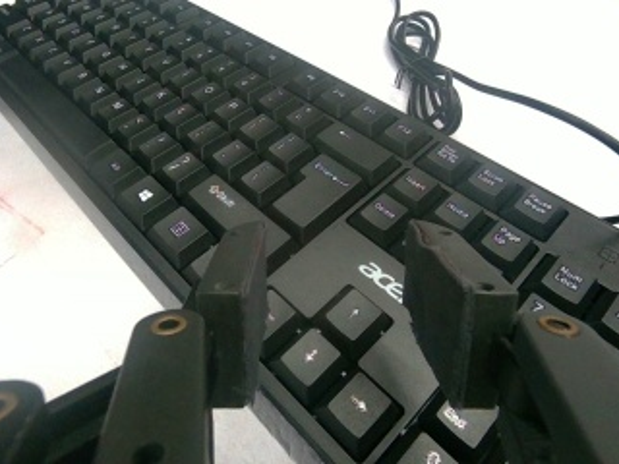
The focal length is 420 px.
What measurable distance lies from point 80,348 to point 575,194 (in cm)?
21.2

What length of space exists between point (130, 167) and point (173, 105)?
4.2cm

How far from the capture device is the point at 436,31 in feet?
0.829

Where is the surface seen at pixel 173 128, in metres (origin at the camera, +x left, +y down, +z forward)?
(0.061, -0.047, 0.188)

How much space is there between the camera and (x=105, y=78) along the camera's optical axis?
217mm

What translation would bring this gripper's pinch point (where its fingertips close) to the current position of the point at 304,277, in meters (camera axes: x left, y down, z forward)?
(0.008, 0.009, 0.030)

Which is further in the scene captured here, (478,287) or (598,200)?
(598,200)

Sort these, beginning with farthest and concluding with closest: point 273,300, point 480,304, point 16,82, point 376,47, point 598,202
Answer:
point 376,47
point 16,82
point 598,202
point 273,300
point 480,304

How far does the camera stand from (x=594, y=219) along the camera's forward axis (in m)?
0.154

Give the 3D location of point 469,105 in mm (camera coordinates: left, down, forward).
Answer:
(-86, -68, 227)

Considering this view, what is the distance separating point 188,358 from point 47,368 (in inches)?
4.33

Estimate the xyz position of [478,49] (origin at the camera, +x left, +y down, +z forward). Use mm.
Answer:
(-106, -115, 265)

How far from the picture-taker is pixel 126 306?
0.155 m

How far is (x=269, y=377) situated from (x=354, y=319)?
1.22 inches

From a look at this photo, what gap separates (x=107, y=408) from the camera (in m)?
0.064

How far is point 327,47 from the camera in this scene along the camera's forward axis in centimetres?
26.7

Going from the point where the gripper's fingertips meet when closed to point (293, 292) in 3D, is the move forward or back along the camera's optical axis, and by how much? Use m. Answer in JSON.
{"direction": "forward", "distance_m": 0.027}

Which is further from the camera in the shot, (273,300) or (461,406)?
(273,300)

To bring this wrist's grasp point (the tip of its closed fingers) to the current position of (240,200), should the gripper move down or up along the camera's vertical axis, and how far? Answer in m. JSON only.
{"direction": "up", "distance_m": 0.019}

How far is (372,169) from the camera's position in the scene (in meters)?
0.166

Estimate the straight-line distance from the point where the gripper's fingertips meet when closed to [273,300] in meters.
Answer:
0.033

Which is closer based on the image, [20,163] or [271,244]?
[271,244]

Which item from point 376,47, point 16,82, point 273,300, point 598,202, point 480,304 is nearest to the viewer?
point 480,304

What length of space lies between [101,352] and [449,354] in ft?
0.394

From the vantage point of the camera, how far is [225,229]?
0.500ft

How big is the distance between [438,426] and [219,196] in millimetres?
107

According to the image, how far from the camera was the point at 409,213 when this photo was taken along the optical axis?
15.5 centimetres
